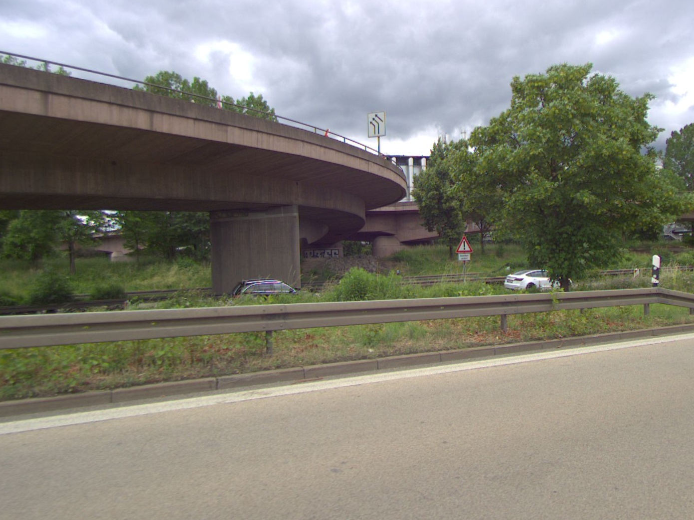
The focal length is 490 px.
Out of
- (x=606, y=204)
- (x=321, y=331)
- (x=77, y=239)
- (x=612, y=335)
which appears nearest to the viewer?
(x=321, y=331)

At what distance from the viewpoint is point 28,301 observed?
2479 cm

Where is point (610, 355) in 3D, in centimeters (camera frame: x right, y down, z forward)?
(380, 133, 687)

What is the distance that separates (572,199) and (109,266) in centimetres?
4175

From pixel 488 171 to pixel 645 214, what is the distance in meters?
4.96

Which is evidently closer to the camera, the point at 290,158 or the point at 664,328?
the point at 664,328

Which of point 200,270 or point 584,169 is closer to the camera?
point 584,169

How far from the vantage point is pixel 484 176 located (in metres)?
16.6

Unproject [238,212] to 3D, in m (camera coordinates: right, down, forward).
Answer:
(-6.11, -2.59, 28.26)

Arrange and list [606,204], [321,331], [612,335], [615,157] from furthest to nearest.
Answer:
1. [606,204]
2. [615,157]
3. [612,335]
4. [321,331]

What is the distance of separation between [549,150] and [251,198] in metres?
16.4

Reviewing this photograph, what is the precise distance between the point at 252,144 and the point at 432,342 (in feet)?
50.1

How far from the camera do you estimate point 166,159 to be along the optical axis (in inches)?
836

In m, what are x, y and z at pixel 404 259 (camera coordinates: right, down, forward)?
(6.17, -0.04, 52.08)

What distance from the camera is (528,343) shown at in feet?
24.9

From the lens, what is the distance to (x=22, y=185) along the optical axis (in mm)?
17343

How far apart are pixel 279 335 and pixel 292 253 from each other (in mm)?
21373

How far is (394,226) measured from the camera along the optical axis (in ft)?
244

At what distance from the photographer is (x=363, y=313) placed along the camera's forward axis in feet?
22.1

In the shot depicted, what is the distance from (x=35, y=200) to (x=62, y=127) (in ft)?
16.9

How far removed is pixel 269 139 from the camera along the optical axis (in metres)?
21.0

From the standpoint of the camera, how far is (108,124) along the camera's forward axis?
16281 mm

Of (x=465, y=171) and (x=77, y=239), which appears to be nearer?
(x=465, y=171)
